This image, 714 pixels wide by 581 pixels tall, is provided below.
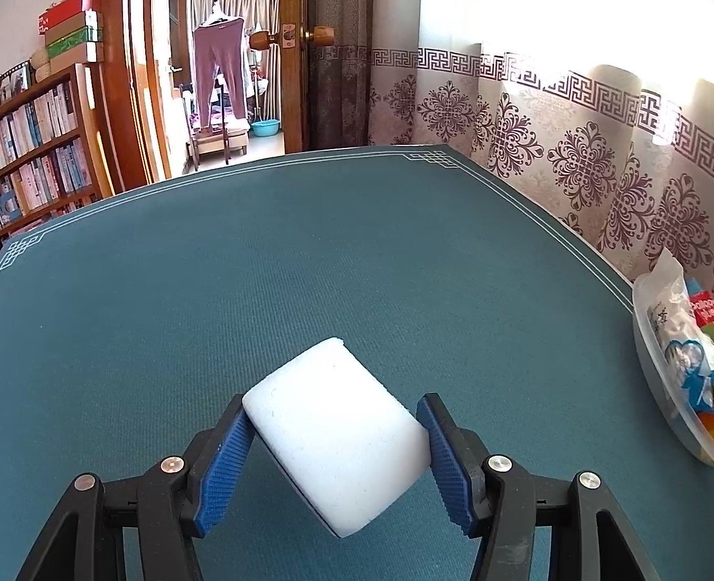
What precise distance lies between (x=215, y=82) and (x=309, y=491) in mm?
2882

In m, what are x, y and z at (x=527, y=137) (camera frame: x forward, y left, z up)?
(0.398, -0.254, 0.230)

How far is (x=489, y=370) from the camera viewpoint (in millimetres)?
189

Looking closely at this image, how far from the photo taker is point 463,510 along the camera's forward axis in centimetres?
6.4

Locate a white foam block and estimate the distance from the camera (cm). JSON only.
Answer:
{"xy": [337, 435], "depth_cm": 9.5}

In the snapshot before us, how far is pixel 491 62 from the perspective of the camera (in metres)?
0.442

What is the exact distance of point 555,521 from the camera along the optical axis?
0.190ft

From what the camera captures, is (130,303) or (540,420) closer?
(540,420)

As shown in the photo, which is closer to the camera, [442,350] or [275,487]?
[275,487]

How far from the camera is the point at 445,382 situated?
0.181 meters

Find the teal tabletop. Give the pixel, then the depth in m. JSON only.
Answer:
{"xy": [284, 260], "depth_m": 0.258}

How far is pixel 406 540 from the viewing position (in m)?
0.114

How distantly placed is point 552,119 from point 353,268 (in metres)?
0.391

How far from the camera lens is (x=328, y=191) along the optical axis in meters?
0.358

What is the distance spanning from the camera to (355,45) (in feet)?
2.424

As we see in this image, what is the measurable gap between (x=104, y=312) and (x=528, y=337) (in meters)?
0.327

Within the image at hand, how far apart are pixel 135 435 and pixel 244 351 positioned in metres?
0.086

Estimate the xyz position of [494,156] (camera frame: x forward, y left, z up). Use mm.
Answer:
(459, -221, 217)

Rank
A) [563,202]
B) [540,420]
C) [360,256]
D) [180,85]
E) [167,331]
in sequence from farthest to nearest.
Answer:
[180,85]
[563,202]
[360,256]
[167,331]
[540,420]
